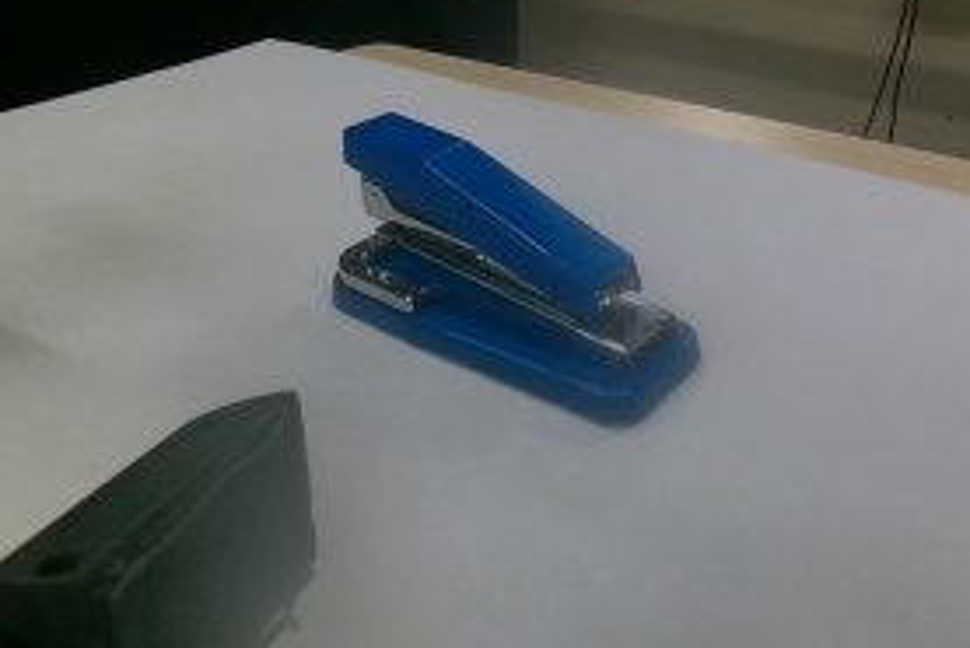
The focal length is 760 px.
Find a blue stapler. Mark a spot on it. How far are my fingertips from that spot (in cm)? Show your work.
Where the fingertips would meet: pixel (661, 411), depth: about 11.2 cm
Blue stapler: pixel (481, 274), depth: about 25.0 cm
Forward = object depth - fingertip depth = 25.0 - 11.2 = 13.8 cm
Right of the fingertips: about -4.8 cm
Down from the fingertips: about -3.7 cm
Total distance = sqrt(forward^2 + right^2 + down^2) = sqrt(13.8^2 + (-4.8)^2 + (-3.7)^2) = 15.1 cm
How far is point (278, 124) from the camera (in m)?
0.433
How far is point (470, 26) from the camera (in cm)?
121.3
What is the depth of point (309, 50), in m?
0.551
